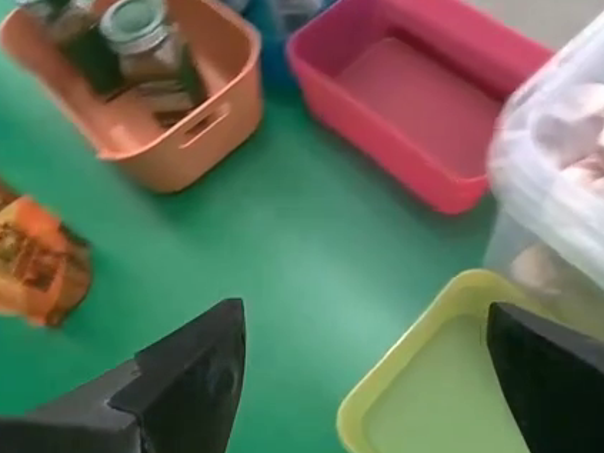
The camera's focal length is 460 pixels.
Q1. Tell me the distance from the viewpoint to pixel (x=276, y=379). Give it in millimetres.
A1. 320 mm.

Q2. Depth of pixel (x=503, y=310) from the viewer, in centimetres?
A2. 9.7 cm.

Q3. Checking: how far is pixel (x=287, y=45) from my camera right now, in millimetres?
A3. 365 mm.

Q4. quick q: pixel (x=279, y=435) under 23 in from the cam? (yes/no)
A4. Yes.

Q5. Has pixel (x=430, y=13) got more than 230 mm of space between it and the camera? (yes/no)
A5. Yes.

